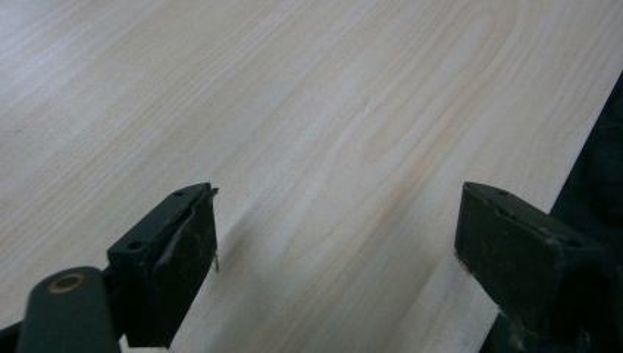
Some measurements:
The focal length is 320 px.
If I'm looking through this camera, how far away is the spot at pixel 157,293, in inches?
It's roughly 2.4 inches from the lens.

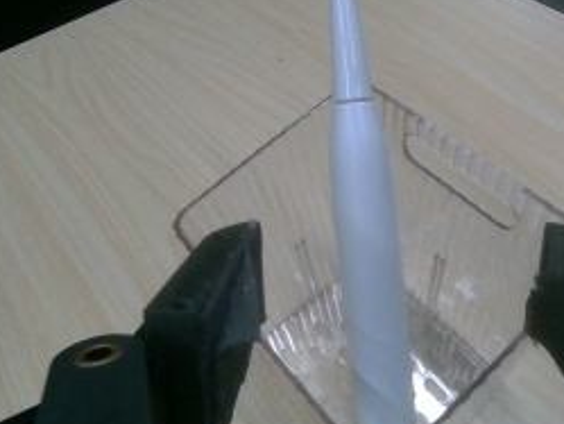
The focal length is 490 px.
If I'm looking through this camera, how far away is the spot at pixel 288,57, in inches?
It's roughly 15.8 inches from the lens.

